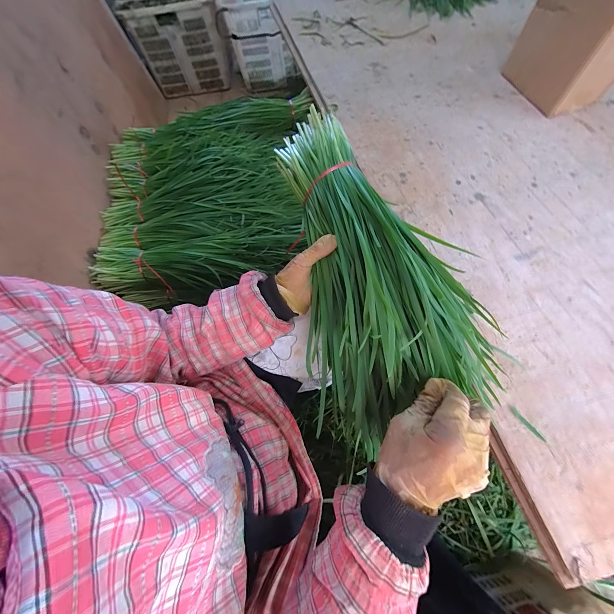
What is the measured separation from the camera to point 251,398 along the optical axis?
391 millimetres

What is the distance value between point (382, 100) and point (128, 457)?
0.921 meters

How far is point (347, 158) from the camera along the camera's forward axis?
351 millimetres

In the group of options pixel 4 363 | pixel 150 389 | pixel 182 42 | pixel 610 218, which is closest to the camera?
pixel 4 363

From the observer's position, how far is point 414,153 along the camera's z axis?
62.1 cm

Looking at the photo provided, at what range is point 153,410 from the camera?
239 millimetres

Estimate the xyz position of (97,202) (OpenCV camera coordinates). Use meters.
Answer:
(-0.569, -0.285, 0.712)

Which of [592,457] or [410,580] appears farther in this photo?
[592,457]

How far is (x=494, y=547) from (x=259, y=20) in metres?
2.008

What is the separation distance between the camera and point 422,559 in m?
0.212

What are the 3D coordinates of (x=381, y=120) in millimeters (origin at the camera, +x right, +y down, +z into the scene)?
(194, -484, 679)

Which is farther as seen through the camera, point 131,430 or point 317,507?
point 317,507

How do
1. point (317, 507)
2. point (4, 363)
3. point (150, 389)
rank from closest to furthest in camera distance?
point (4, 363) → point (150, 389) → point (317, 507)

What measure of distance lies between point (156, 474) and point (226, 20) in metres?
1.764

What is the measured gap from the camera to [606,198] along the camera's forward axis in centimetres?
53.1

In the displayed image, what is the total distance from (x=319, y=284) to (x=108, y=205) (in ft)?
2.481

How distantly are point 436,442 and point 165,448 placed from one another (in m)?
0.226

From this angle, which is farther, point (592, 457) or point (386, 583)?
point (592, 457)

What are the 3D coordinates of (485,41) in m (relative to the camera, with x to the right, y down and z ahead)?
(0.548, -0.814, 0.803)

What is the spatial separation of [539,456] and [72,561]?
48.2 cm

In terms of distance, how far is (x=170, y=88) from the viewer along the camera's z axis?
1.413 meters

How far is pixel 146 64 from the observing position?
1.300 meters

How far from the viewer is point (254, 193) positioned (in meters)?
0.691
